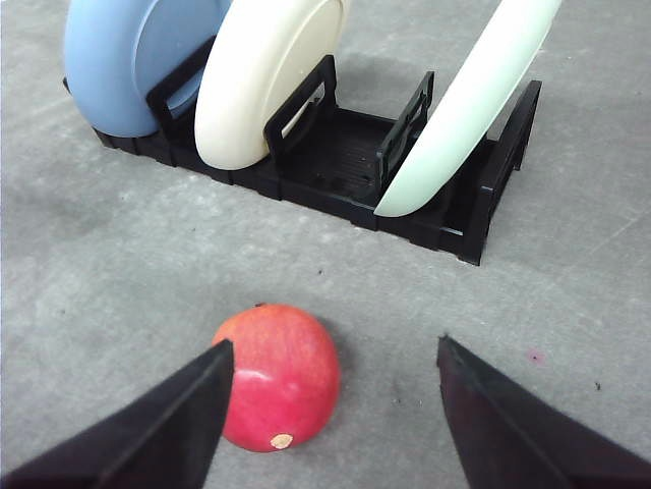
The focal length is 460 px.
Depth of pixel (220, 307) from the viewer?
Roughly 34.5cm from the viewpoint.

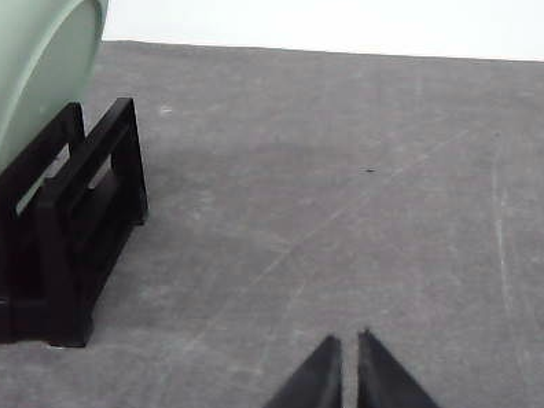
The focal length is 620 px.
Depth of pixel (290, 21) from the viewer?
Roughly 70.1cm from the viewpoint.

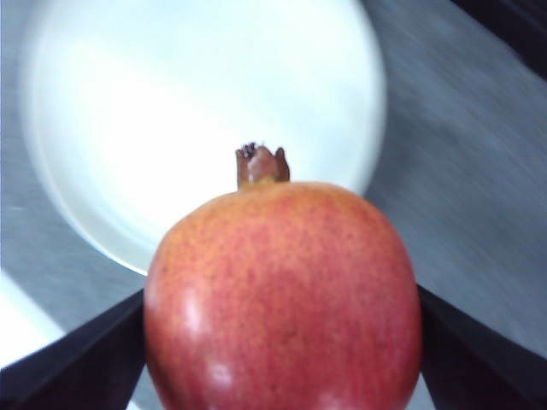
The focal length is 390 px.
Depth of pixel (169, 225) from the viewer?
Roughly 24.3cm from the viewpoint.

